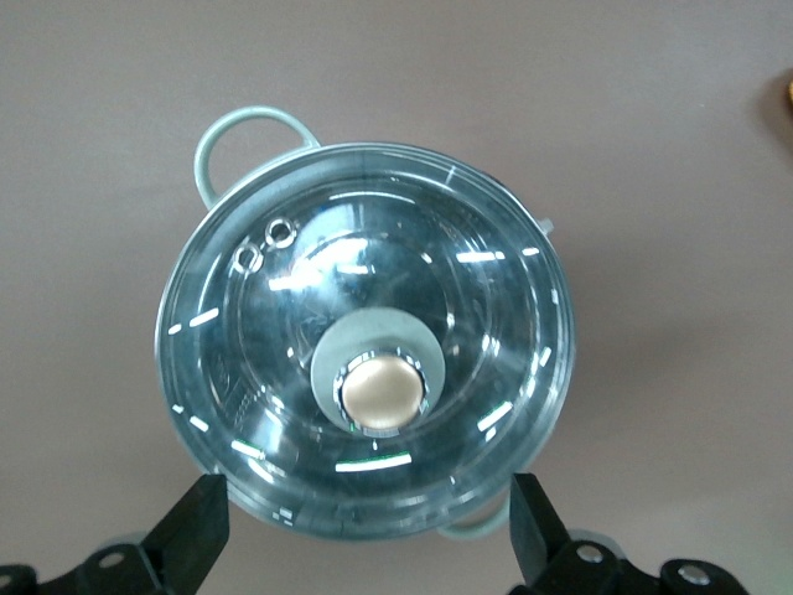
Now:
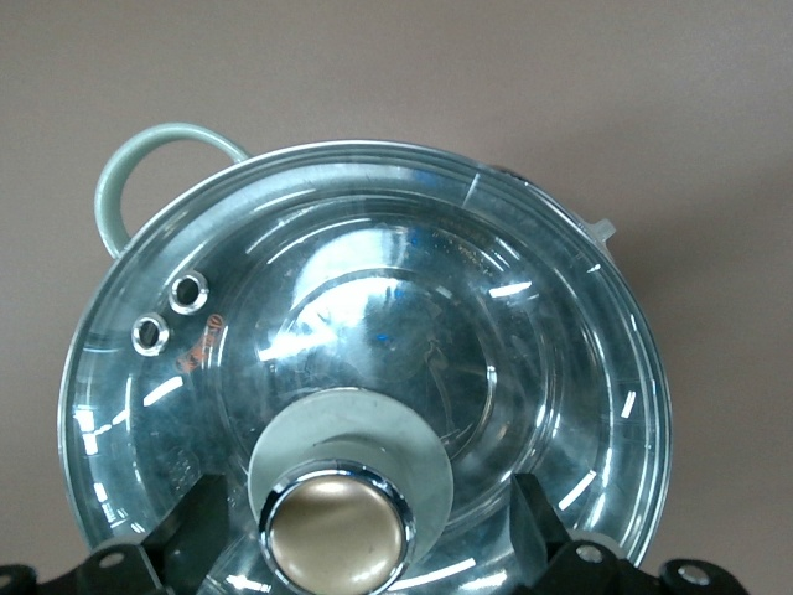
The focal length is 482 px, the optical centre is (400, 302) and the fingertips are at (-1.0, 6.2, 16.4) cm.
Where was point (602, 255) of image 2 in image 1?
[545, 240]
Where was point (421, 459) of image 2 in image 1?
[428, 355]
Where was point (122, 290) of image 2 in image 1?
[219, 227]
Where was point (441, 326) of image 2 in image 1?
[418, 278]
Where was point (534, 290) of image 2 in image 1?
[490, 260]
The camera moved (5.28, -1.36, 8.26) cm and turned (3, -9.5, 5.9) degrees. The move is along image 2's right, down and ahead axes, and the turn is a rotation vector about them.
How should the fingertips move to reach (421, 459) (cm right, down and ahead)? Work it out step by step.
In image 1: (428, 355)
Lens distortion: small
Corrected for the turn = (428, 355) rotated by (-3, 9.5, -5.9) degrees = (517, 375)
Shift in x = 517 - 421 = 96 px
Pixels from centre = 517 - 400 = 117 px
Depth = (focal length · move right - pixels from centre · move ahead) / shift = (482 · 5.28 - 117 · 8.26) / 96 = (2544.96 - 966.42) / 96 = 1578.54 / 96 = 16.4 cm
Right of the camera = (x - centre x) · depth / focal length = (421 - 400) · 16.4 / 482 = 0.7 cm
Down from the camera = (y - centre y) · depth / focal length = (459 - 302) · 16.4 / 482 = 5.3 cm
From the fingertips = (right, down, depth) - fingertips = (0.7, 5.3, 16.4) - (-1.0, 6.2, 16.4) = (1.7, -0.9, 0.0) cm
If I closed now, would that point be between the fingertips? yes
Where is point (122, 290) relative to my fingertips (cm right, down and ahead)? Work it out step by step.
In image 1: (219, 227)
Lens distortion: small
Corrected for the turn = (219, 227) rotated by (-3, 9.5, -5.9) degrees = (301, 270)
Shift in x = 301 - 122 = 179 px
Pixels from centre = 301 - 400 = -99 px
Depth = (focal length · move right - pixels from centre · move ahead) / shift = (482 · 5.28 - (-99) · 8.26) / 179 = (2544.96 - (-817.74)) / 179 = 3362.7 / 179 = 18.8 cm
Right of the camera ≈ -11.0 cm
Down from the camera ≈ -0.5 cm
From the fingertips = (right, down, depth) - fingertips = (-11.0, -0.5, 18.8) - (-1.0, 6.2, 16.4) = (-10.0, -6.7, 2.4) cm
If I closed now, would that point be between the fingertips? no
